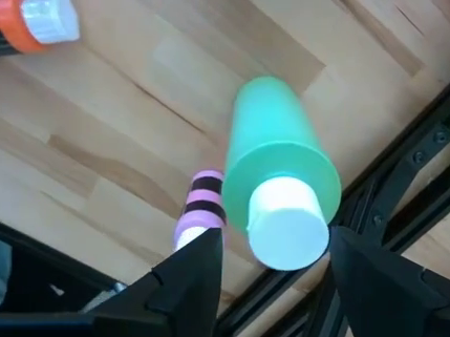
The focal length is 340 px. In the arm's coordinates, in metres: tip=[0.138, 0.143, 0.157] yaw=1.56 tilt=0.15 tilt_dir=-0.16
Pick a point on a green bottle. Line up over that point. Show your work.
Green bottle: at (279, 180)
Spot straight below the gripper: (283, 233)
Error right in the image ~ -0.001 m
Error up in the image ~ 0.010 m
Image right, in the arm's axes = (cos(yaw), sin(yaw)) = (cos(1.56), sin(1.56)) = (0.011, 1.000)
Image up, in the arm's axes = (-sin(yaw), cos(yaw)) = (-1.000, 0.011)
Move = error right * image right + error up * image up = -0.001 * (0.011, 1.000) + 0.010 * (-1.000, 0.011) = (-0.010, -0.001) m
New position = tip + move = (0.138, 0.143) + (-0.010, -0.001) = (0.128, 0.142) m
Length of the move = sqrt((-0.010)**2 + (-0.001)**2) = 0.010 m
Lined up before moving (within 0.02 m)? 0.010 < 0.02, so yes
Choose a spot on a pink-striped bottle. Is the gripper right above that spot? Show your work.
Pink-striped bottle: at (198, 205)
Spot straight below the gripper: (283, 233)
Error right in the image ~ -0.049 m
Error up in the image ~ -0.055 m, after correcting for the viewing angle (in raw pixels, the point is above the landing spot)
Image right, in the arm's axes = (cos(yaw), sin(yaw)) = (cos(1.56), sin(1.56)) = (0.011, 1.000)
Image up, in the arm's axes = (-sin(yaw), cos(yaw)) = (-1.000, 0.011)
Move = error right * image right + error up * image up = -0.049 * (0.011, 1.000) + (-0.055) * (-1.000, 0.011) = (0.054, -0.050) m
New position = tip + move = (0.138, 0.143) + (0.054, -0.050) = (0.192, 0.093) m
Length of the move = sqrt(0.054**2 + (-0.050)**2) = 0.074 m
Lined up (within 0.02 m)? 0.074 >= 0.02, so no
